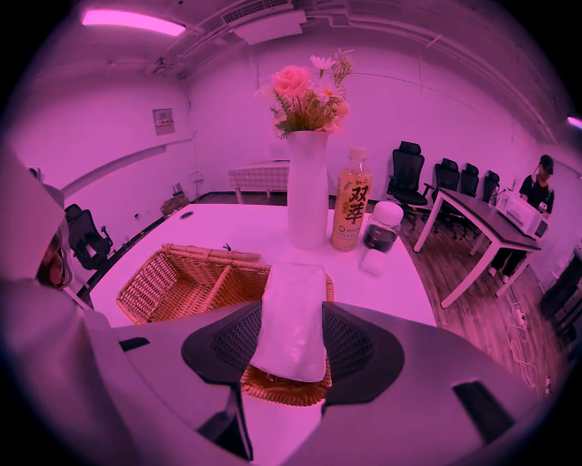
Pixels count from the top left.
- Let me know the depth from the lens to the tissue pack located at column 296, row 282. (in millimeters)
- Approximately 119 millimeters
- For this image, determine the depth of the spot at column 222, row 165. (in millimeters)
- Approximately 2560 millimeters
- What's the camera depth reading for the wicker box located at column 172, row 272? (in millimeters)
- Approximately 225 millimeters
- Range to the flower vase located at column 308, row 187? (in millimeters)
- Approximately 241 millimeters
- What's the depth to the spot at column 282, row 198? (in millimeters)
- Approximately 2566 millimeters
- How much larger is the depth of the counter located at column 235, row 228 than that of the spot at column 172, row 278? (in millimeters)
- Approximately 177 millimeters
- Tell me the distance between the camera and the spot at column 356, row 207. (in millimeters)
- Approximately 233 millimeters
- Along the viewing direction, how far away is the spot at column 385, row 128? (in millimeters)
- Approximately 1501 millimeters
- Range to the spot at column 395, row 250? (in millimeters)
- Approximately 294 millimeters
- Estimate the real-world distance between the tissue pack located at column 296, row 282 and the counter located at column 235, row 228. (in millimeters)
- Approximately 342 millimeters
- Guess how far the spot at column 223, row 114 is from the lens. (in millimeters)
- Approximately 1922 millimeters
